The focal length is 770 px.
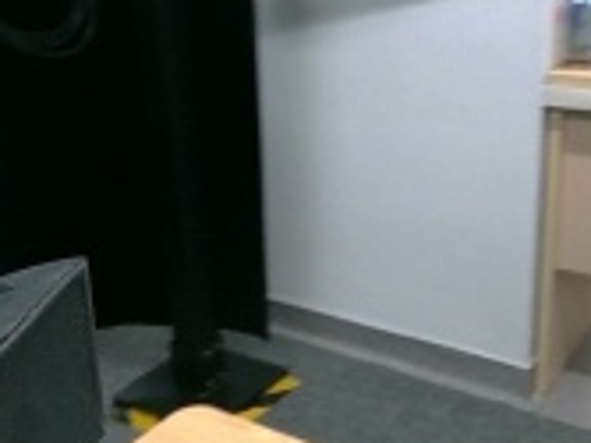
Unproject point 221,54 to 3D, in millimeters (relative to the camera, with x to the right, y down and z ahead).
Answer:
(-142, -329, 1553)

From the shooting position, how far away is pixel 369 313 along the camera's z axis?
74.33 inches

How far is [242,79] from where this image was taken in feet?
5.11

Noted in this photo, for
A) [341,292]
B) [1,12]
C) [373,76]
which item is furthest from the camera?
[341,292]

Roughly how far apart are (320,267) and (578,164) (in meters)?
0.71

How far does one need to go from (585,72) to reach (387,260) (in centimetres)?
62.4

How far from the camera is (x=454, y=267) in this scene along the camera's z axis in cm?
169.5

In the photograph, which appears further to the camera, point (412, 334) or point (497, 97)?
point (412, 334)

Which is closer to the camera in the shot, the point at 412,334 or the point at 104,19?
the point at 104,19

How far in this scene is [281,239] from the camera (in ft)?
6.49

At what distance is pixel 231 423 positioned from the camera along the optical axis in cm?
69.9

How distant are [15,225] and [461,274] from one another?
3.063 feet

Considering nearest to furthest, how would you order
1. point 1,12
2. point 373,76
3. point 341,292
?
point 1,12
point 373,76
point 341,292

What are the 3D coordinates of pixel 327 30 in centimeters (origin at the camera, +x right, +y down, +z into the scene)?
(7.3, -41.5, 168.3)

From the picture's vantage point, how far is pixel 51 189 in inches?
63.96

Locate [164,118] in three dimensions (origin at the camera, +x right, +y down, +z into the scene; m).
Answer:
(-0.256, -0.204, 1.571)

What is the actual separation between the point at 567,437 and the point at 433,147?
66.7 centimetres

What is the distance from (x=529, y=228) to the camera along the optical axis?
1553 mm

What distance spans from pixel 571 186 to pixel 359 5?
576mm

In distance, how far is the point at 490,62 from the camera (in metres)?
1.49

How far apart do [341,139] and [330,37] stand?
23.0cm

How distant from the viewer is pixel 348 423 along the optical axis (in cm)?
164.9
